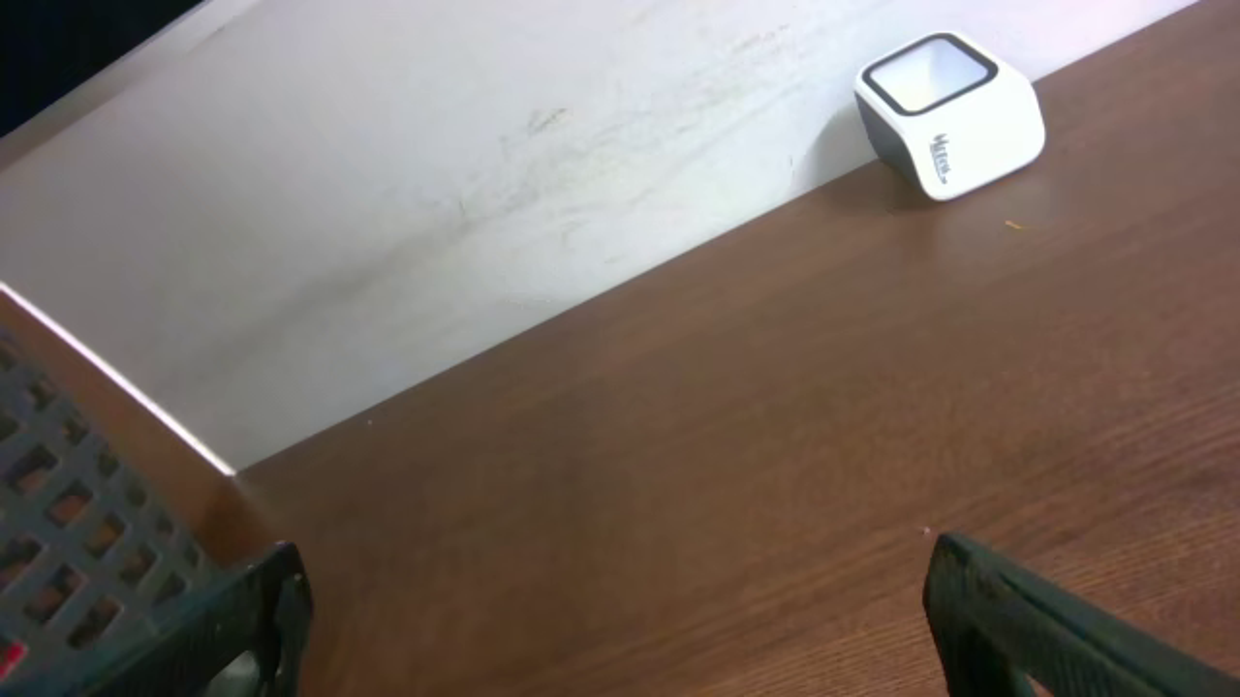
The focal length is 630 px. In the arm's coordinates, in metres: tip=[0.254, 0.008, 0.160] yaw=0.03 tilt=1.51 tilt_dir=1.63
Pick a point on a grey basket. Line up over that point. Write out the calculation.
Grey basket: at (101, 558)
Spot straight below the gripper: below the picture
Error right in the picture: about -0.337 m
Error up in the picture: about 0.171 m
Picture right, in the arm's axes = (cos(yaw), sin(yaw)) = (cos(0.03), sin(0.03)) = (1.000, 0.030)
Picture up, in the arm's axes = (-sin(yaw), cos(yaw)) = (-0.030, 1.000)
Move = error right * picture right + error up * picture up = -0.337 * (1.000, 0.030) + 0.171 * (-0.030, 1.000) = (-0.342, 0.161) m
Target = tip + move = (0.254, 0.008) + (-0.342, 0.161) = (-0.088, 0.169) m
Distance to move = sqrt((-0.342)^2 + 0.161^2) = 0.378 m
Already lined up (within 0.02 m)? 0.378 >= 0.02, so no
